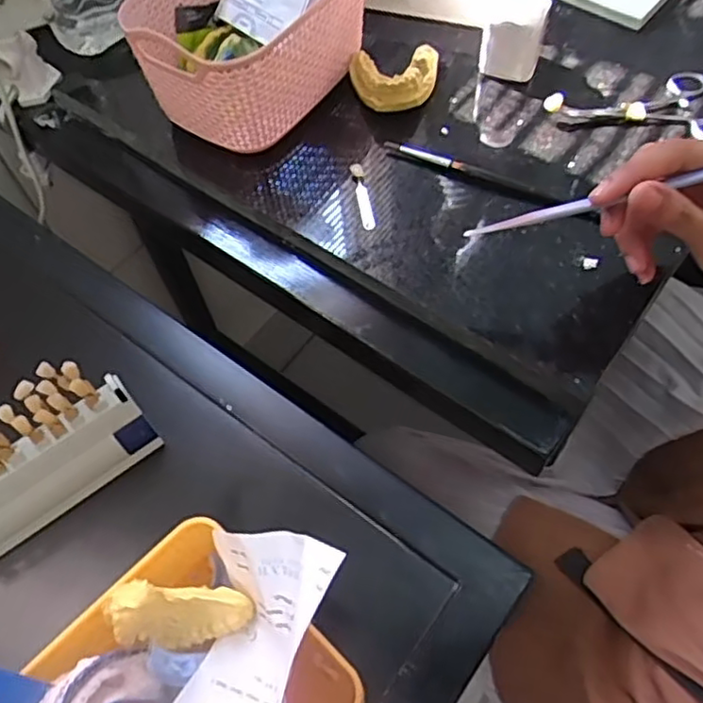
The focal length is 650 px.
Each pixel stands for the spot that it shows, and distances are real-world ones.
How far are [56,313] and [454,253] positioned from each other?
31.3cm

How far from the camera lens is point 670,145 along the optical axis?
330 millimetres

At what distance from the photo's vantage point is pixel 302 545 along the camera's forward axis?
30.9 centimetres

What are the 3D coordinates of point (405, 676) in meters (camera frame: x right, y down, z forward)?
(0.030, 0.183, 0.367)

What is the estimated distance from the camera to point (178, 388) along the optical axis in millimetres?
473

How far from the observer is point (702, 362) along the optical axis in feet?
1.921

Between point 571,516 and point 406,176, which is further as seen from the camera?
point 571,516

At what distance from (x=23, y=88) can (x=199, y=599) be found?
449 millimetres

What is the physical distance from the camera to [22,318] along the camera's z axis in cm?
51.6

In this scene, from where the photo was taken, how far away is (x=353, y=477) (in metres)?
0.425

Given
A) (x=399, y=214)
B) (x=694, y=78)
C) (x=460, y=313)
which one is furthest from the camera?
(x=694, y=78)

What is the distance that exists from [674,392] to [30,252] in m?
0.567

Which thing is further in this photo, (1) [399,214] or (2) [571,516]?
(2) [571,516]

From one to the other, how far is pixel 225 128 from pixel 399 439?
342 mm

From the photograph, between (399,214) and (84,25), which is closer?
(399,214)

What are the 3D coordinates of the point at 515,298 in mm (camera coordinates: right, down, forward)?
(103, -33, 408)

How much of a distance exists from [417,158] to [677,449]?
13.92 inches

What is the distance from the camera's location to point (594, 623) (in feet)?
1.576

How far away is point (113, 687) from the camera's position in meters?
0.329

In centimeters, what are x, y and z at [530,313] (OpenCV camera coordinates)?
(11.1, -2.3, 40.2)

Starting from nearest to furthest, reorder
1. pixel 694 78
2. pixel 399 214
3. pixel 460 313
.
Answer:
1. pixel 460 313
2. pixel 399 214
3. pixel 694 78

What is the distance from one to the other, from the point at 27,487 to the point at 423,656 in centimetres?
25.9

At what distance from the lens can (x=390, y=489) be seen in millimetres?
422
